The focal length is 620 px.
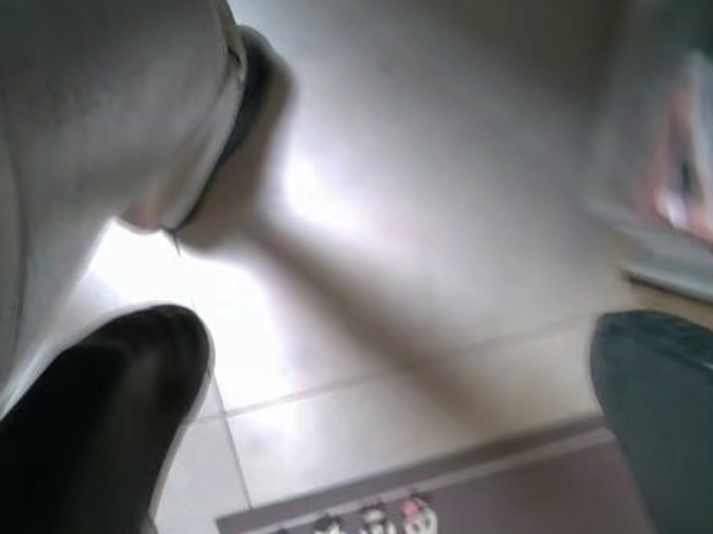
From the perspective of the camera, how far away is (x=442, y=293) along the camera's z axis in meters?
0.62

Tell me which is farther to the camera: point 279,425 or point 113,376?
point 279,425

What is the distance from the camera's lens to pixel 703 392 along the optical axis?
74 millimetres

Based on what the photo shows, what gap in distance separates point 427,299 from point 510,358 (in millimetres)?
113

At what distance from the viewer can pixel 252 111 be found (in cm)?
55.8

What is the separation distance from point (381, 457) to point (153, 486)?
0.60m

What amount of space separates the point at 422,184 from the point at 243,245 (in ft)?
0.60

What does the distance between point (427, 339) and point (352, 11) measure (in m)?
0.32

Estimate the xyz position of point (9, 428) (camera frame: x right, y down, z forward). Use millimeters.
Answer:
(-39, 18, 65)

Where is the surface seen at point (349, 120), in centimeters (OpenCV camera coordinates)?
(-0.7, -13.6, 57.4)

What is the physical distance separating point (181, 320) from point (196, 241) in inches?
19.69

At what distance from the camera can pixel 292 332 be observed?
607 mm

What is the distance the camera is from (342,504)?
62.3cm

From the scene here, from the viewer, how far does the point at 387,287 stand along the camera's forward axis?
61.2cm

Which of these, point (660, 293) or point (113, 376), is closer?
point (113, 376)

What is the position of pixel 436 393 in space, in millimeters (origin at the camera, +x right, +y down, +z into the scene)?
(84, 134, 648)

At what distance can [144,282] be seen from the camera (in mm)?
575

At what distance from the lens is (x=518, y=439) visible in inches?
26.44

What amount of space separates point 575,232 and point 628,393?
569mm

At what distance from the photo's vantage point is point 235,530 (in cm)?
62.2
